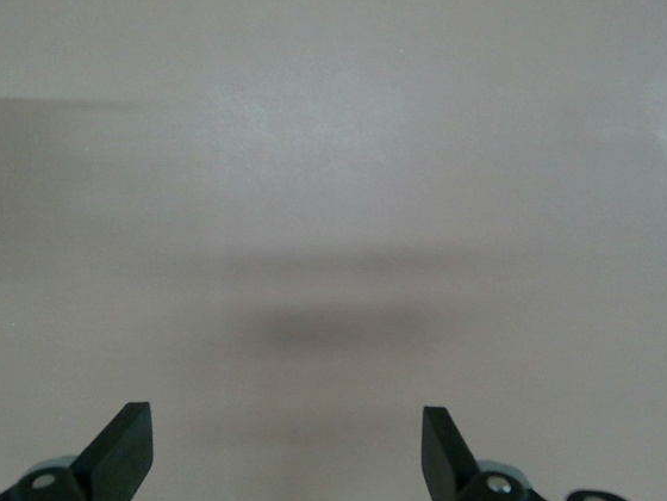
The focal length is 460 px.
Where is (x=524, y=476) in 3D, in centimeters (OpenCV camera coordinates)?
(25.9, 30.6, 62.9)

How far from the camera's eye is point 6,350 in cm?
58.2

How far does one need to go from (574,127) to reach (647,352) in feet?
1.02

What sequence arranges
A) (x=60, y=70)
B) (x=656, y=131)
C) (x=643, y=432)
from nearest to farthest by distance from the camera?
(x=60, y=70) < (x=656, y=131) < (x=643, y=432)

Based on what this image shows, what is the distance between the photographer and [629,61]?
0.56m

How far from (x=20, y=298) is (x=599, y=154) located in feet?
2.47

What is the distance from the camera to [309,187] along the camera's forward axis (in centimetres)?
56.8

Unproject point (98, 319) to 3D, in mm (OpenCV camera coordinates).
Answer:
(-302, 88, 581)

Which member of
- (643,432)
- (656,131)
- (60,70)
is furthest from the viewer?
(643,432)

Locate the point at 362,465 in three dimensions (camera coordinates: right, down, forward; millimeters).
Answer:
(39, 289, 620)

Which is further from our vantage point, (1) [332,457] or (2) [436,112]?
(1) [332,457]

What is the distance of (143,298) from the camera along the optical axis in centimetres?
58.0

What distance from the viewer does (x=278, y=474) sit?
24.28 inches

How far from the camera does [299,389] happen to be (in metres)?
0.60

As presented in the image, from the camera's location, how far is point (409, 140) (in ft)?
1.85

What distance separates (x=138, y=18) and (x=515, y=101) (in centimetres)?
46.2

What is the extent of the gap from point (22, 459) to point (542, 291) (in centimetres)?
72.1

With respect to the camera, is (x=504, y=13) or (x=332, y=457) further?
(x=332, y=457)

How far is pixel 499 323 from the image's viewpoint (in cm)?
60.1

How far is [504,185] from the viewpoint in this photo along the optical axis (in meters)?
0.58

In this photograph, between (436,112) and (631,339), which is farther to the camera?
(631,339)

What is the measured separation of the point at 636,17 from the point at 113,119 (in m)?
0.64

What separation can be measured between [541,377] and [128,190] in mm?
583
